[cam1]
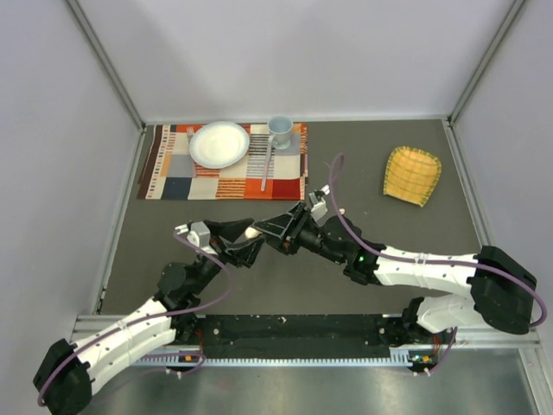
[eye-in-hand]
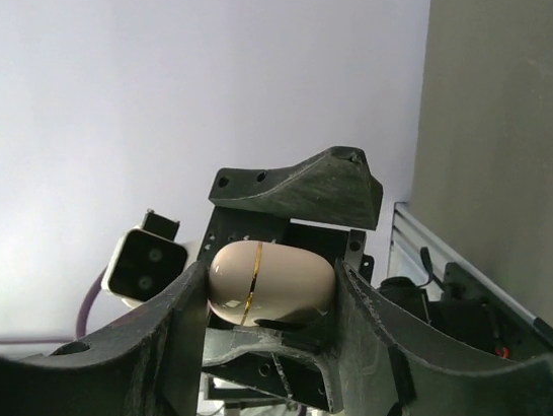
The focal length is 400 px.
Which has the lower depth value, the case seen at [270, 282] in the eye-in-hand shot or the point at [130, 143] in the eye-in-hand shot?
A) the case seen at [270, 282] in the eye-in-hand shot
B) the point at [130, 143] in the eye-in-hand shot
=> A
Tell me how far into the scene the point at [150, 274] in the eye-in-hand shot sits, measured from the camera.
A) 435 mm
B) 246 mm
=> B
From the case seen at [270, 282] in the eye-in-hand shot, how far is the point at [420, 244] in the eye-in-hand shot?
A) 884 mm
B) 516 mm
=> B
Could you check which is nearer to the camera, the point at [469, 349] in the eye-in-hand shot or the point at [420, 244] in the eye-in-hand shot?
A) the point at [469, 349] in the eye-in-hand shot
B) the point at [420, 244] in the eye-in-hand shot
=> A
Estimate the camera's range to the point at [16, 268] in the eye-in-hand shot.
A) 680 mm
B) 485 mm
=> A
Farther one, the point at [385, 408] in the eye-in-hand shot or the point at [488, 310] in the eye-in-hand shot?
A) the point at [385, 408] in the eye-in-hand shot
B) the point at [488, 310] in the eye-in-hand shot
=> B
